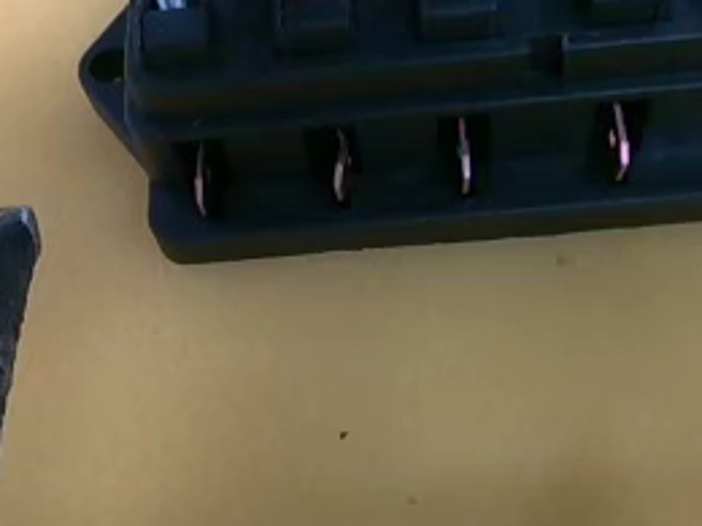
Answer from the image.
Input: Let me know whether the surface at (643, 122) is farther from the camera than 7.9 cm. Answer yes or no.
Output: Yes.
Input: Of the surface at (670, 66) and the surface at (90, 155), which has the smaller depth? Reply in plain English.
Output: The surface at (670, 66) is closer.
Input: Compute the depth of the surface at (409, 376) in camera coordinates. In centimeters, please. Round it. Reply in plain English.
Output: I'd say 13 cm.
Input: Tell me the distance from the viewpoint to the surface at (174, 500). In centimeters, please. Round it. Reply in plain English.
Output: Roughly 12 cm.
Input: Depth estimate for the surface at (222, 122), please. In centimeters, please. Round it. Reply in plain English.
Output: It's 12 cm away.
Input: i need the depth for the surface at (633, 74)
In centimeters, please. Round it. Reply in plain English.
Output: Its depth is about 12 cm.
